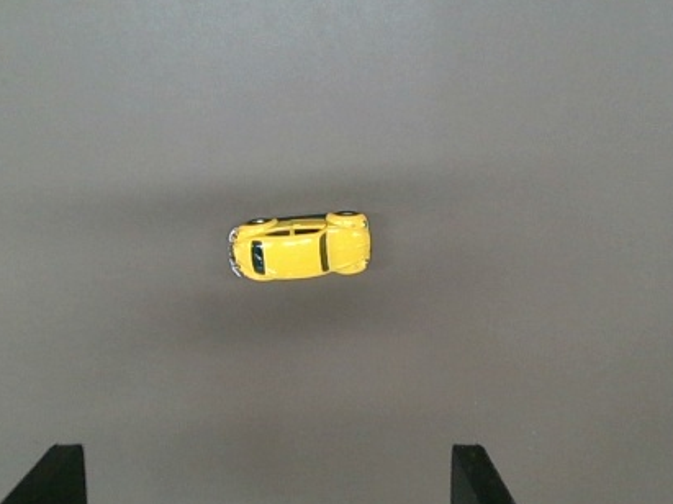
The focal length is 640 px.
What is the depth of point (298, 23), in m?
0.468
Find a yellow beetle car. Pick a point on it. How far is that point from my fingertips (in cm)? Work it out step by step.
Where the fingertips would meet: at (269, 459), depth ~ 16.4 cm
Yellow beetle car: at (302, 246), depth ~ 46.9 cm
Forward = object depth - fingertip depth = 46.9 - 16.4 = 30.5 cm
Right of the fingertips ~ 0.5 cm
Down from the fingertips ~ -4.3 cm
Distance = sqrt(forward**2 + right**2 + down**2) = sqrt(30.5**2 + 0.5**2 + (-4.3)**2) = 30.8 cm
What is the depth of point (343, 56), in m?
0.475
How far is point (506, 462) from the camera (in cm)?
55.9
